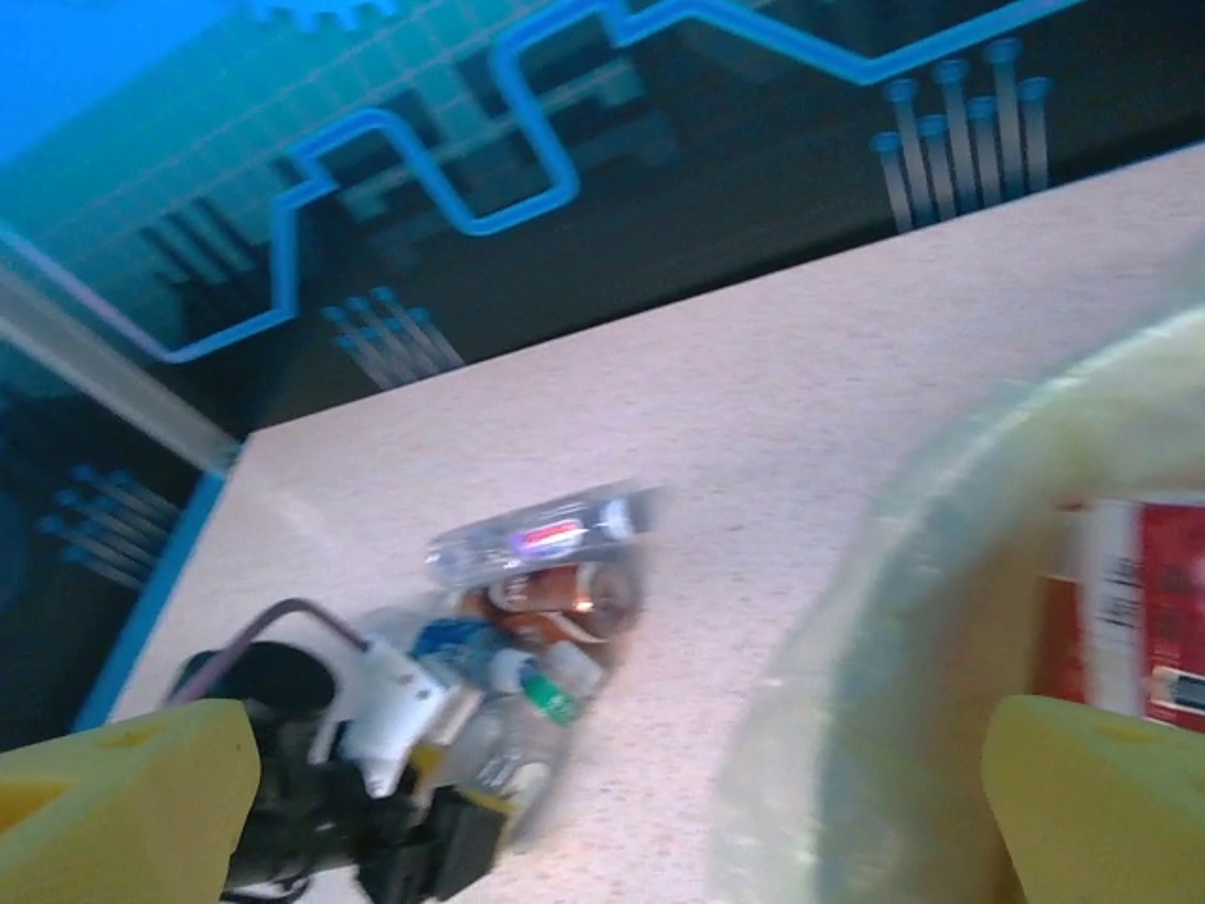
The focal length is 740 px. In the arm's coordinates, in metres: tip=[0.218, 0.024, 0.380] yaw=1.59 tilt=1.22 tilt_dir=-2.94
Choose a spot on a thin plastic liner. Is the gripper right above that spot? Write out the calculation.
Thin plastic liner: pixel (851, 799)
Where the gripper would land: (786, 861)
Gap right in the picture ≈ 0.013 m
Gap up in the picture ≈ 0.013 m
Picture right, in the arm's axes = (cos(yaw), sin(yaw)) = (cos(1.59), sin(1.59)) = (-0.019, 1.000)
Picture up, in the arm's axes = (-sin(yaw), cos(yaw)) = (-1.000, -0.019)
Move = gap right × picture right + gap up × picture up = 0.013 × (-0.019, 1.000) + 0.013 × (-1.000, -0.019) = (-0.013, 0.013) m
New position = tip + move = (0.218, 0.024) + (-0.013, 0.013) = (0.205, 0.037) m
Length of the move = √((-0.013)² + 0.013²) = 0.018 m
Lined up (within 0.02 m)? 0.018 < 0.02, so yes
